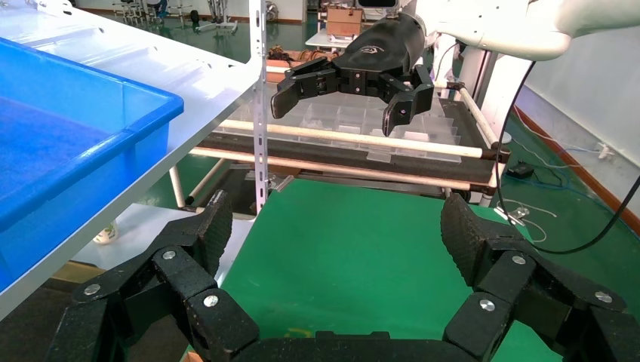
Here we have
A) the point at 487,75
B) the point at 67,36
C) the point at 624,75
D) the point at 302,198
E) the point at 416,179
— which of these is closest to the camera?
the point at 67,36

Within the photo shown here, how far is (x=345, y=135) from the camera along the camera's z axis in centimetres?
99.8

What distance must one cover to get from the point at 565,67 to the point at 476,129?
8.738 feet

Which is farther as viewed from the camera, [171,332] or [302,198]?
[302,198]

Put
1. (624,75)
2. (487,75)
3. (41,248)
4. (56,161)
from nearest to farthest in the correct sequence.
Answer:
(41,248) → (56,161) → (487,75) → (624,75)

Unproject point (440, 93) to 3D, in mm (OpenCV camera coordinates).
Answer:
(582, -444, 1592)

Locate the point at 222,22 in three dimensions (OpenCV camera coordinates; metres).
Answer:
(-1.669, -2.764, 5.534)

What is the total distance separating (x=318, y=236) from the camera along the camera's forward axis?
26.85 inches

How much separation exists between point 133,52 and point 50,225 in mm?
474

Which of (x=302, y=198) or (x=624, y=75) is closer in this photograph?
(x=302, y=198)

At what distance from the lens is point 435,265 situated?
63.6 cm

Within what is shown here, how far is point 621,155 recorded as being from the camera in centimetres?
236.2

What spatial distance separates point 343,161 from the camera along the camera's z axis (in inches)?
40.89

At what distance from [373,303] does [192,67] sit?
20.66 inches

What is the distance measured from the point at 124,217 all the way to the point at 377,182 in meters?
0.74

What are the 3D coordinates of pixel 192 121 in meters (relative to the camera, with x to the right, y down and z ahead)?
(-0.171, -0.086, 0.438)

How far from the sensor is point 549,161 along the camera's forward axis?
2919 mm

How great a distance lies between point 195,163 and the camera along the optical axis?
2257 mm

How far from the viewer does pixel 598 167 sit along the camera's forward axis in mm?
2556

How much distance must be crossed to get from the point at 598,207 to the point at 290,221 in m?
2.71

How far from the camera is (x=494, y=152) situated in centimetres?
91.9

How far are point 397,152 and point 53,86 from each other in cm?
86.2

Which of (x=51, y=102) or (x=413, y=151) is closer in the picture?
(x=51, y=102)
